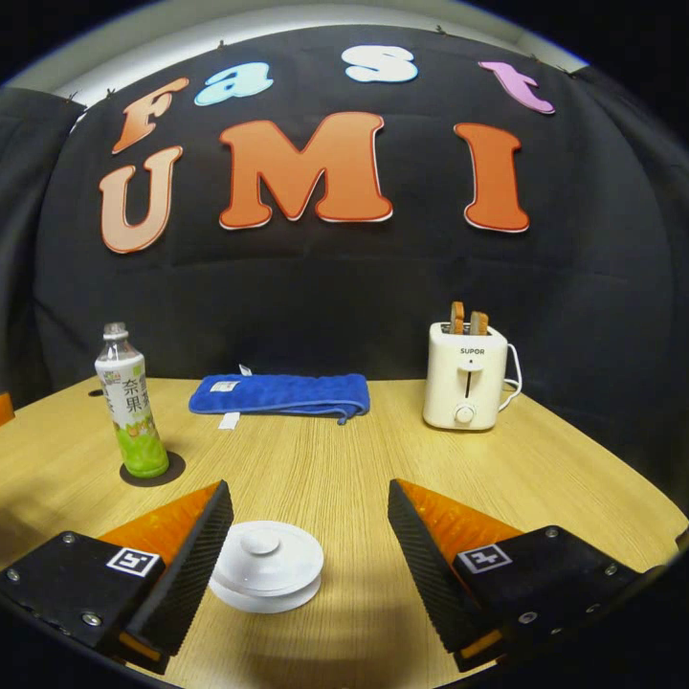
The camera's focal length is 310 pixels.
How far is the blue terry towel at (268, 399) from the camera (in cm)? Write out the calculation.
Real span ≈ 35.9 cm
Edge pixels: (190, 399), (368, 399)
Span in pixels = 368 − 190 = 178 px
Distance from the camera = focal length × real span ÷ span in pixels = 310 × 35.9 ÷ 178 = 62.5 cm
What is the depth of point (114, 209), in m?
0.660
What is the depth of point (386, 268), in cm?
62.5
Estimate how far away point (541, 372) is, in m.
0.618
